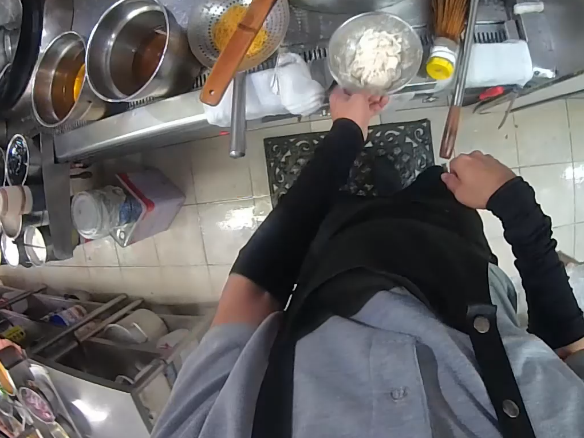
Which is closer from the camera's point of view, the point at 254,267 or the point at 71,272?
the point at 254,267

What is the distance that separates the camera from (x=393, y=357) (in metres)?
0.225

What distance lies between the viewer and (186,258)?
1.823 meters

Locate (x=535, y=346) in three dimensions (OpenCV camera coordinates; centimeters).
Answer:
(19.0, 10.9, 22.0)

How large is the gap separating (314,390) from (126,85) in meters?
0.868

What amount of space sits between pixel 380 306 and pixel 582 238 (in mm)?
1682

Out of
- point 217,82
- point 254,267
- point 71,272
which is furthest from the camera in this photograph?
point 71,272

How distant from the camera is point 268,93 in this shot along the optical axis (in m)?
0.724

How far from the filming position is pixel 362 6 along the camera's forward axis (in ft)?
2.275

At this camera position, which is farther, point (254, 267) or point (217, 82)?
point (217, 82)

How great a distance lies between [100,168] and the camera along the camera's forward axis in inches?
72.06

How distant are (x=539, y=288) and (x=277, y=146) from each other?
134.3 centimetres

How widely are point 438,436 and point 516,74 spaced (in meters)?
0.740

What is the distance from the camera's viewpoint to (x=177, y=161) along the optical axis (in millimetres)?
1714

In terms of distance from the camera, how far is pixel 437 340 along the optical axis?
0.772 ft

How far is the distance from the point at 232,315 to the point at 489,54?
27.31 inches

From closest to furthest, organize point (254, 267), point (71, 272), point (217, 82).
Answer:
point (254, 267) < point (217, 82) < point (71, 272)

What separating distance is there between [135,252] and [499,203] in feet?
6.289

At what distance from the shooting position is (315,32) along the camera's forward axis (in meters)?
0.736

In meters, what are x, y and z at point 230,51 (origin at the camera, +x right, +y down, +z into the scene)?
(-0.112, -0.275, 0.539)

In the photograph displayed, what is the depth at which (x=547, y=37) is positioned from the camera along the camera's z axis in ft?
1.814

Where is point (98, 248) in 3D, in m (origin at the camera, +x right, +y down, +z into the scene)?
(-1.244, 0.205, 2.003)
